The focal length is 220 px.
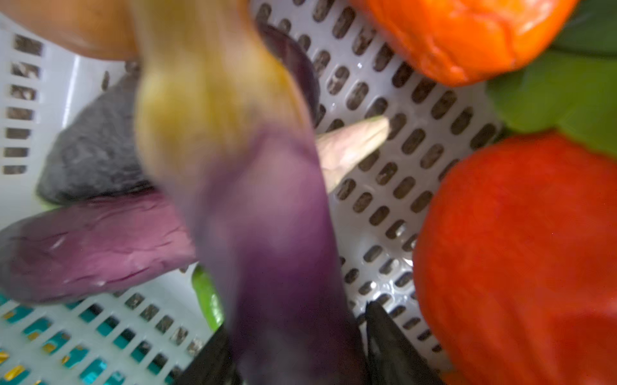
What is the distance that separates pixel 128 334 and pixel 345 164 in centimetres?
13.8

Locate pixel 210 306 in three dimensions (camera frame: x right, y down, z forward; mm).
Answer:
(-46, 51, 101)

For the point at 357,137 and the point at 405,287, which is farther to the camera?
the point at 405,287

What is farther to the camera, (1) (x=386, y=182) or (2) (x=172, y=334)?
(2) (x=172, y=334)

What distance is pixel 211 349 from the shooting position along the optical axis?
67 millimetres

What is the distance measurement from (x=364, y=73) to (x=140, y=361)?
0.541 feet

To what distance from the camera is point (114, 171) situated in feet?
0.239

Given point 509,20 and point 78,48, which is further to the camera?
point 78,48

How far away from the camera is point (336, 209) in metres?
0.102

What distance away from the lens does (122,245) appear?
0.077 meters

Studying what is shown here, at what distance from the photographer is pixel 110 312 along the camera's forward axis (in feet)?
0.369

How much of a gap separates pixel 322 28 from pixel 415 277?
90 mm

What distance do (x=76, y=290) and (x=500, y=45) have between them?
0.146 m

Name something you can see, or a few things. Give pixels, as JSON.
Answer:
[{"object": "purple eggplant", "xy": [267, 234]}]

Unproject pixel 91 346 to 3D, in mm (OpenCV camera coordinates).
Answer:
(-104, 70, 102)

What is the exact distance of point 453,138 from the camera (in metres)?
0.085

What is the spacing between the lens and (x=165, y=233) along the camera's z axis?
3.03 inches

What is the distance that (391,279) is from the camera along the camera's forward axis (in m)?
0.106
